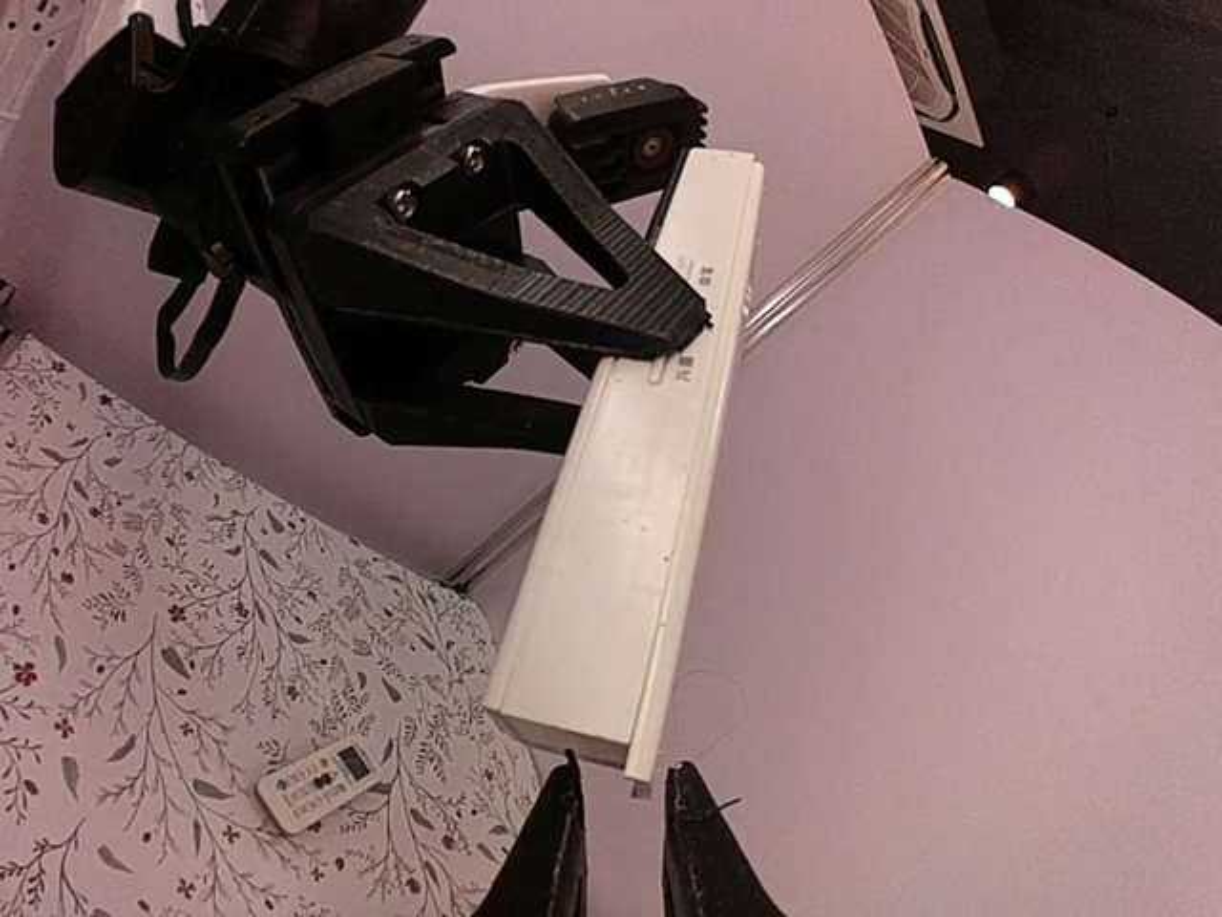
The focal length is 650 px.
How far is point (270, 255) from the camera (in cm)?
13.7
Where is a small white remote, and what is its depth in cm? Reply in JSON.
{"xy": [312, 788], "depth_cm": 42.8}
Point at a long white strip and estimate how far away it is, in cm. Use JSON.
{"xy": [583, 679], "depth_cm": 8.4}
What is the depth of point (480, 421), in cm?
14.5
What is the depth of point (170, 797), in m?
0.335
